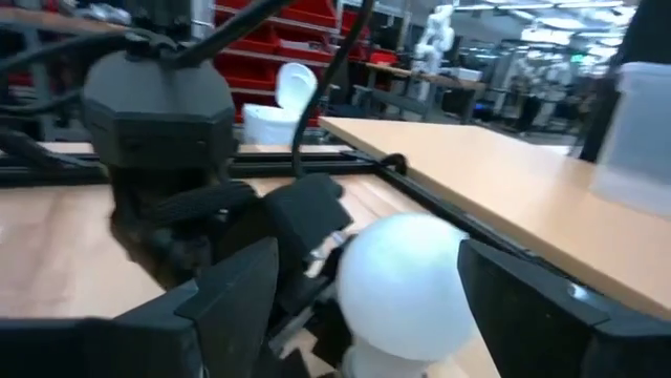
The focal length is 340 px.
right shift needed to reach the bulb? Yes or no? Yes.
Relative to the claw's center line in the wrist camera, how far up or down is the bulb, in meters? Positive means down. 0.023
